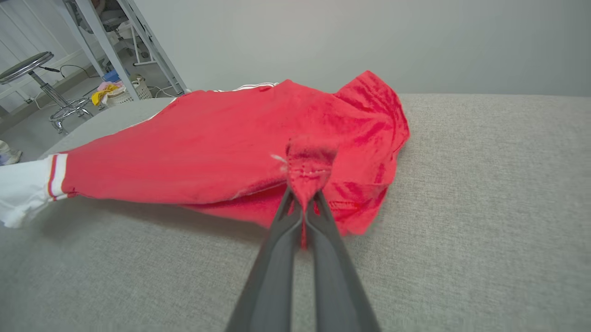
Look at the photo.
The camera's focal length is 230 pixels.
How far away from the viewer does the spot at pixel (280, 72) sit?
23 inches
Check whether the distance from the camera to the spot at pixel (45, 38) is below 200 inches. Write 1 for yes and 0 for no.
1
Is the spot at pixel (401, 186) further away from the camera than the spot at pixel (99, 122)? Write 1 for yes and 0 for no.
0
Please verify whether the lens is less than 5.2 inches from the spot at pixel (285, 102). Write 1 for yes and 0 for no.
0
